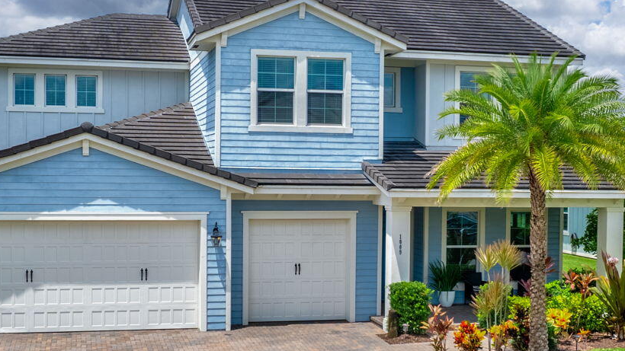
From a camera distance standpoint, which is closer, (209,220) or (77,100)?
(209,220)

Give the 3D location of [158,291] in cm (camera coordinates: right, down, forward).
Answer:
(-308, 234, 1765)

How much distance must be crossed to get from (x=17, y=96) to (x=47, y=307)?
6381 mm

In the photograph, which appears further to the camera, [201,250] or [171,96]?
[171,96]

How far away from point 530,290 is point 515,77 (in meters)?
3.36

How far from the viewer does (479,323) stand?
1597 cm

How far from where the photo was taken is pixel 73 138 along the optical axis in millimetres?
16944

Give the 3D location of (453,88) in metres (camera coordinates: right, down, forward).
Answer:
(3.25, -1.99, 20.38)

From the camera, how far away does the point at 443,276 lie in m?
19.9

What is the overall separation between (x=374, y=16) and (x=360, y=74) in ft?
9.53

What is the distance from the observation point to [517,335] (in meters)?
15.3

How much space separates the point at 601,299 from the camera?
56.8ft

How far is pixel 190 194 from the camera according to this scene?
17559 millimetres

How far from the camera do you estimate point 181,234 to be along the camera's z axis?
17771 mm

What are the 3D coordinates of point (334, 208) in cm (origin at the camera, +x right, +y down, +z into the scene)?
(48, 71, 1877)

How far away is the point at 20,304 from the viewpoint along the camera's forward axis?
56.1ft

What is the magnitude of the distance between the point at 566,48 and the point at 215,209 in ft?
31.9

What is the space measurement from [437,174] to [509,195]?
1271 mm

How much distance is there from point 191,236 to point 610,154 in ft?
27.7

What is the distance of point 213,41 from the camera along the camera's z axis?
1869cm

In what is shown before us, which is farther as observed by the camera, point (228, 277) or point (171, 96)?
point (171, 96)
